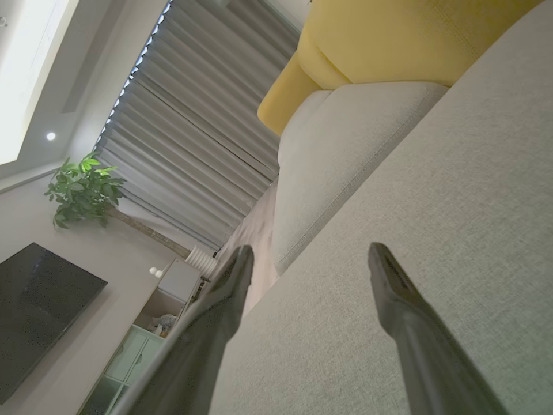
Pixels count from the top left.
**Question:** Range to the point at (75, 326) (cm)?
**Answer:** 240.1 centimetres

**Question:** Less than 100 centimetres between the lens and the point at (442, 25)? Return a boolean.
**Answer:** True

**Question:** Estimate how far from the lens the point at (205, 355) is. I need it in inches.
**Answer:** 2.7 inches

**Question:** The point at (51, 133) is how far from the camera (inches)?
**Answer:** 135.6 inches

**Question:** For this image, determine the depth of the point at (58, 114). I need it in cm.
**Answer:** 337.2 centimetres

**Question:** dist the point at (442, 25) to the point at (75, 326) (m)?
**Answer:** 3.024 metres

